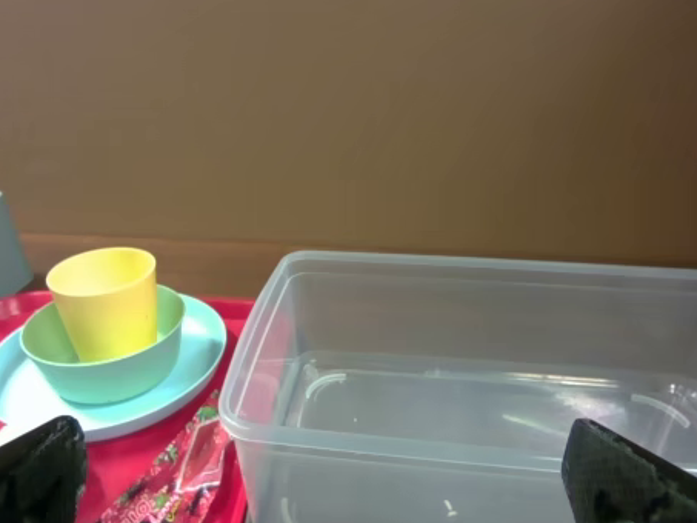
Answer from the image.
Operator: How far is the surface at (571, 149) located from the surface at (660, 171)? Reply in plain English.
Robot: The distance from the surface at (571, 149) to the surface at (660, 171) is 10.1 centimeters.
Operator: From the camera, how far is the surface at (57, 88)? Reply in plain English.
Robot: In this image, the depth of the surface at (57, 88) is roughly 56.1 centimeters.
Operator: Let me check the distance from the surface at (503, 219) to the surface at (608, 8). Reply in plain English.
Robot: A straight line from the surface at (503, 219) to the surface at (608, 8) would be 23.4 centimeters long.
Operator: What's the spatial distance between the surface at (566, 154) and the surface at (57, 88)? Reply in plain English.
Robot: The distance separating the surface at (566, 154) and the surface at (57, 88) is roughly 58.5 centimeters.
